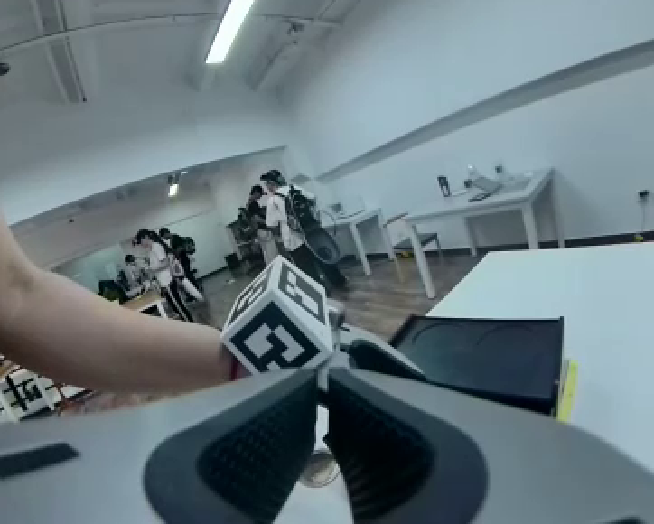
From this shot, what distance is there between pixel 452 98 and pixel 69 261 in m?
6.22

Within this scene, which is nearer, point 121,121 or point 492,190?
point 492,190

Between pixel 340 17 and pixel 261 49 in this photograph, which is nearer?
pixel 340 17

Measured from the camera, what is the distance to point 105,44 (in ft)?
5.70

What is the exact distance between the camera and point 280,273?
0.690 feet

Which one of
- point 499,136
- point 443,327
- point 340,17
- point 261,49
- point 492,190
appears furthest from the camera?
point 261,49

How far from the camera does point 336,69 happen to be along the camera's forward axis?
2.83m

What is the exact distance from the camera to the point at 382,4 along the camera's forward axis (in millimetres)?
2044

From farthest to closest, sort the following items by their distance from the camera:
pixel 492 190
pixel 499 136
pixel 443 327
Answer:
pixel 499 136
pixel 492 190
pixel 443 327

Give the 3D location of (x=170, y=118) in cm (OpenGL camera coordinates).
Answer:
(-198.7, 179.5, -288.9)

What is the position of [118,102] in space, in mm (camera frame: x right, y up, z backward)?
(-2552, 1904, -2494)

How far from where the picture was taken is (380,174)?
3.19 metres

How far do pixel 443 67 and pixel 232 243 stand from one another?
4869mm

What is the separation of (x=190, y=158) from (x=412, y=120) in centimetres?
269.0

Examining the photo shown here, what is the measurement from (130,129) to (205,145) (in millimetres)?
957

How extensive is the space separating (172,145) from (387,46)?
2.76 m

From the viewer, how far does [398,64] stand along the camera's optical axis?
7.555 ft

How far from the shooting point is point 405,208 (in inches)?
124.28

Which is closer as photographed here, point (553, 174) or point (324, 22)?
point (553, 174)

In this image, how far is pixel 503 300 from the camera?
1.877 feet

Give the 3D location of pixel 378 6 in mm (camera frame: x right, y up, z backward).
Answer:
(550, 2564, -2077)

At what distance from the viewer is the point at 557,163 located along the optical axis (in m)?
1.79

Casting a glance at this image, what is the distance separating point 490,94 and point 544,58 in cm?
54.0
